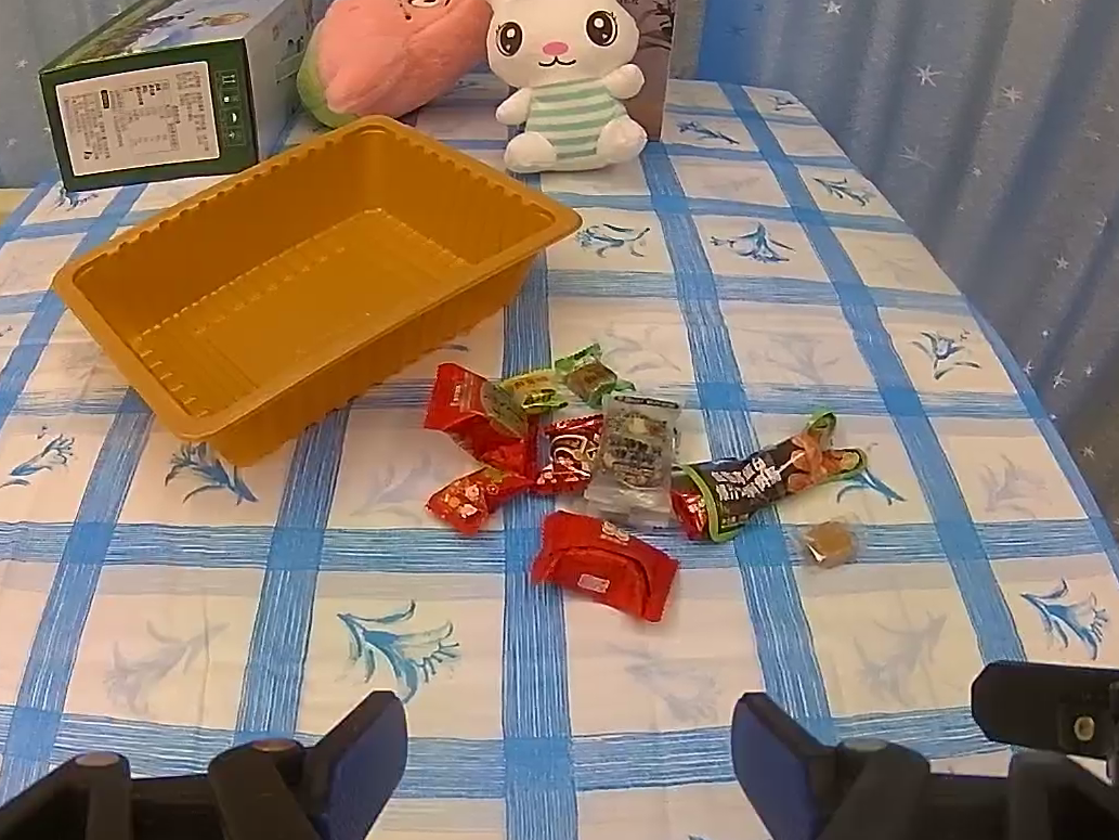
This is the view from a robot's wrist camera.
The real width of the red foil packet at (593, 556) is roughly 3 cm.
